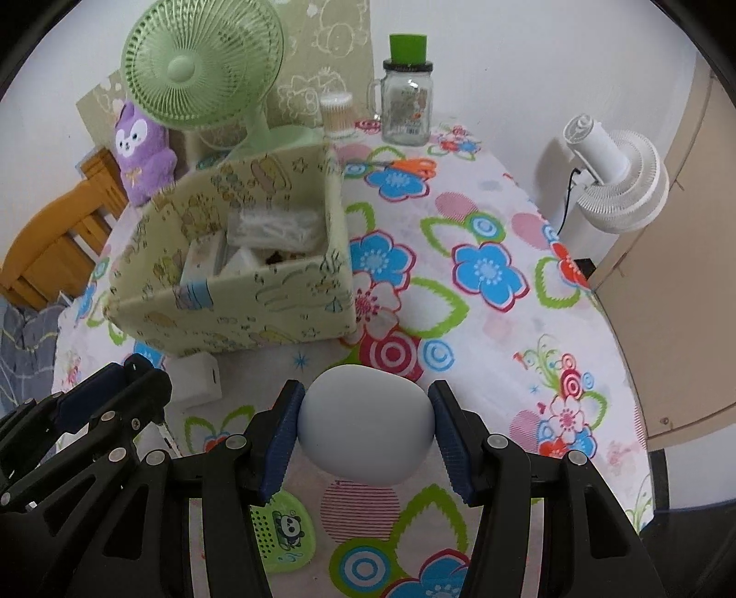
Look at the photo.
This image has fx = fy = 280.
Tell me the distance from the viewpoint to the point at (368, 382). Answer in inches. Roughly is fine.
From the lens, the point at (368, 382) is about 4 inches away.

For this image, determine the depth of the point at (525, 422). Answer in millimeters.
The range from the camera to the point at (525, 422) is 189 millimeters.

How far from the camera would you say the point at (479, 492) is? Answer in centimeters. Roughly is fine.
In this image, the depth of the point at (479, 492) is roughly 6 centimeters.

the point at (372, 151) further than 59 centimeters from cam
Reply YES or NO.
NO

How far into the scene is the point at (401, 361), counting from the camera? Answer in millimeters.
The point at (401, 361) is at a depth of 223 millimeters.

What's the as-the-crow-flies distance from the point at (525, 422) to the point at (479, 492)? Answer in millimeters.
The point at (479, 492) lies at a distance from the point at (525, 422) of about 164 millimeters.

